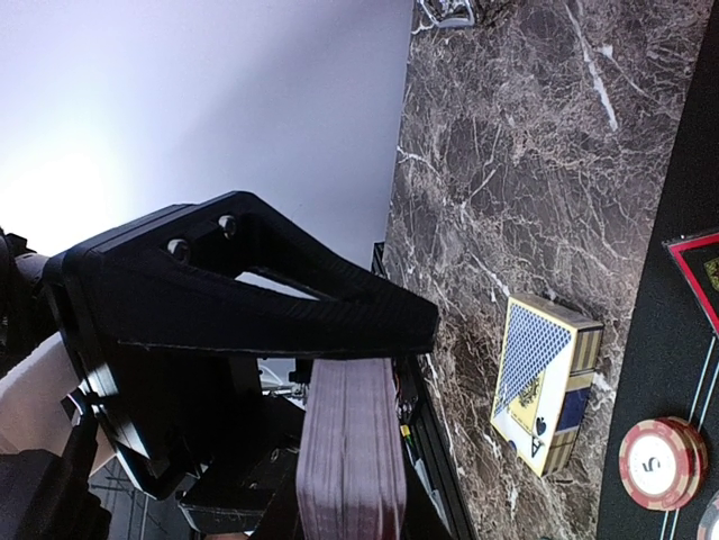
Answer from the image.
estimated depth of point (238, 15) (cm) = 42.3
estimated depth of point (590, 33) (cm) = 14.7
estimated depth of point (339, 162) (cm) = 56.6
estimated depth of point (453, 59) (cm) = 31.8
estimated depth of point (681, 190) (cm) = 11.0
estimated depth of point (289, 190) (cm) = 58.5
